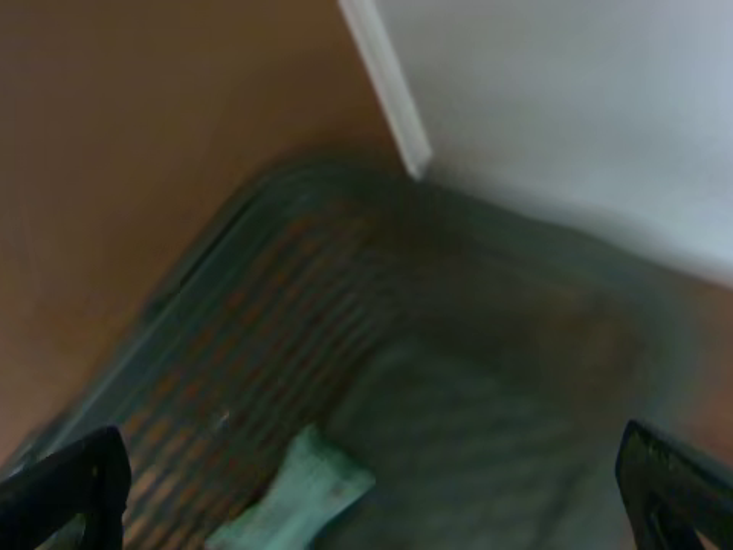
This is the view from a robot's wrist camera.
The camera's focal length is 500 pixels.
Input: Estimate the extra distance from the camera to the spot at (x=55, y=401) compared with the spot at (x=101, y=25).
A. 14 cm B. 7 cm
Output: B.
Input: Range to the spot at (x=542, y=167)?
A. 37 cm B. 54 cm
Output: B.
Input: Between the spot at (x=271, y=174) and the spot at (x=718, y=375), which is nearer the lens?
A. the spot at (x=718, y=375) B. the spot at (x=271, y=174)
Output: B.
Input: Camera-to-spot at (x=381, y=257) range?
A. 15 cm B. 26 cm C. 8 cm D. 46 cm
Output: D.
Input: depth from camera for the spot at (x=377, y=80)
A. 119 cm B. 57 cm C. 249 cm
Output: B.
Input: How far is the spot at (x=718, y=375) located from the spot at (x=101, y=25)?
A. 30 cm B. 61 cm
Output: B.
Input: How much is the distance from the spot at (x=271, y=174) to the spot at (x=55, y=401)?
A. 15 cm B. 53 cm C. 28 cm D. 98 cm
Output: C.
